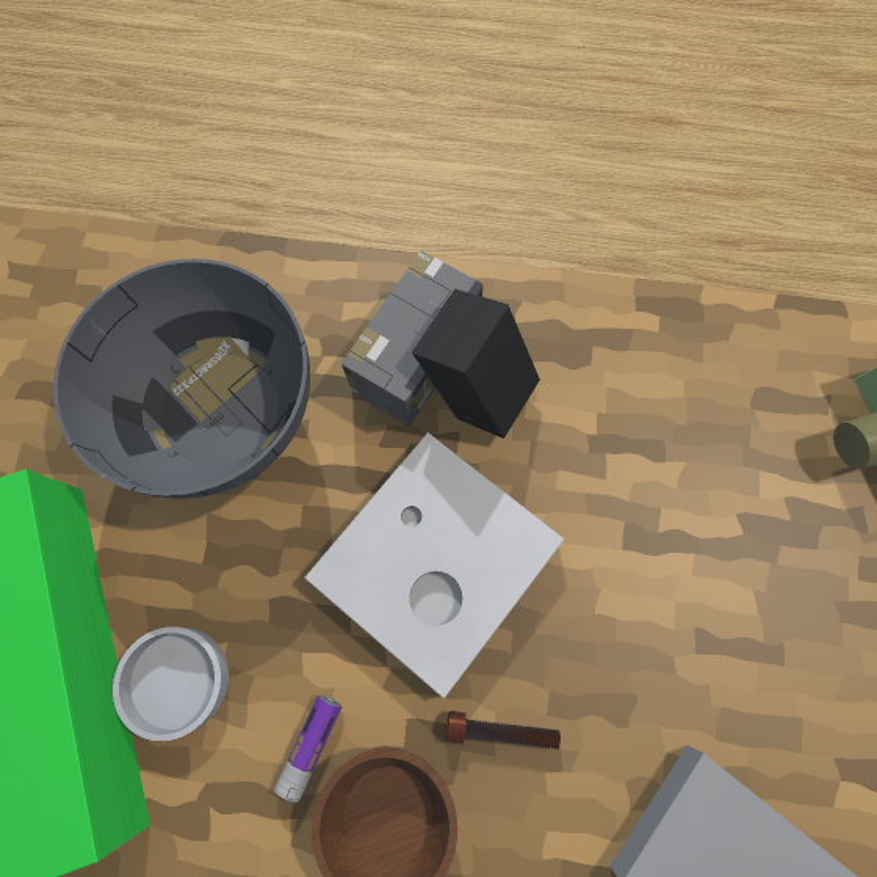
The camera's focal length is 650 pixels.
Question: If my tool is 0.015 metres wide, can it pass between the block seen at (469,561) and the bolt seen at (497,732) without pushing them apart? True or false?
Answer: false

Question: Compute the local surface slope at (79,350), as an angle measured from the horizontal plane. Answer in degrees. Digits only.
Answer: 84

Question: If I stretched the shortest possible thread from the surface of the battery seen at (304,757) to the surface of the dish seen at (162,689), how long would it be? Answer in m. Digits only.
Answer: 0.046

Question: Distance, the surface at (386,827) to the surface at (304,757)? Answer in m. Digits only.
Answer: 0.054

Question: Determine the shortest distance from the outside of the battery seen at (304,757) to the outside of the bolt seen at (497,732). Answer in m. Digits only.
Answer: 0.056

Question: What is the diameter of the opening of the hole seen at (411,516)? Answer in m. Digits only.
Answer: 0.012

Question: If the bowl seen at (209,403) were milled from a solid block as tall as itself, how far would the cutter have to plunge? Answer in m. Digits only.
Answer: 0.062

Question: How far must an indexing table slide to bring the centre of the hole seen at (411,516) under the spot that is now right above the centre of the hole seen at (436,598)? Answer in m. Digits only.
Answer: 0.046

